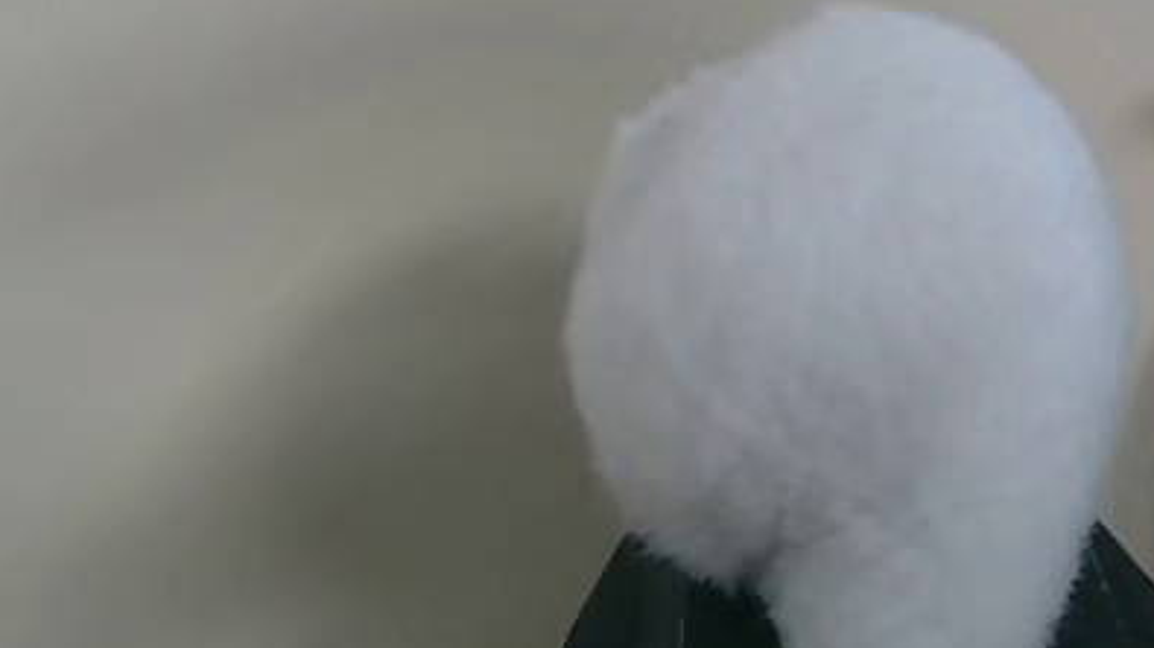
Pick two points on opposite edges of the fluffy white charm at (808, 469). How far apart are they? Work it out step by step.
True size ~ 2.9 cm
Edges: (586, 418), (1084, 532)
Size in pixels = sqrt((1084 - 586)**2 + (532 - 418)**2) = 511 px
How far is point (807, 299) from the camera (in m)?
0.060
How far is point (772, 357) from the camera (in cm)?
6.0
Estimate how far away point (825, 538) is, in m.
0.062
